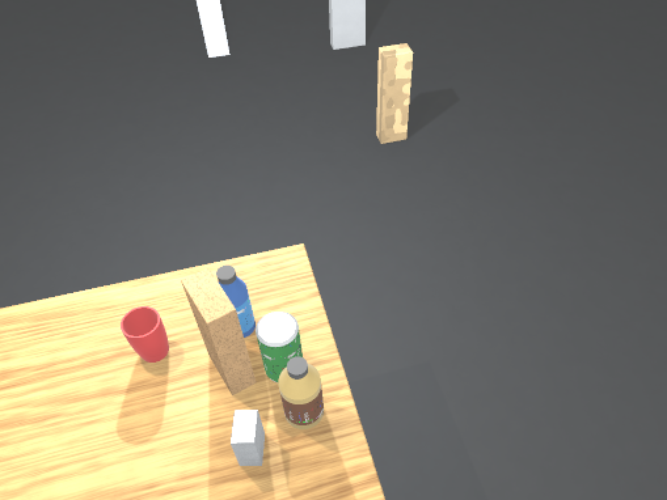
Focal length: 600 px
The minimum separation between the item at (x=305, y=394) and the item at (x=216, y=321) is 7 cm.
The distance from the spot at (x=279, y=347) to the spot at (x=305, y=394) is 9 cm.
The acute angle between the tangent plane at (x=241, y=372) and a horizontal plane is 90°.
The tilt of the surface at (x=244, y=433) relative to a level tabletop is 0°.
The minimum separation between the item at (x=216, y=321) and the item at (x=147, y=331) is 6 cm.
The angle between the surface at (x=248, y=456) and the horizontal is 90°.
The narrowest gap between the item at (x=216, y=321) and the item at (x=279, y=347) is 2 cm.
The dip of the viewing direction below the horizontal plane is 49°.
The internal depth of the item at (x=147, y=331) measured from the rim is 9 cm.
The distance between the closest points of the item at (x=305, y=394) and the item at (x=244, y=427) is 4 cm.
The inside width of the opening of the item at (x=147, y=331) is 6 cm.
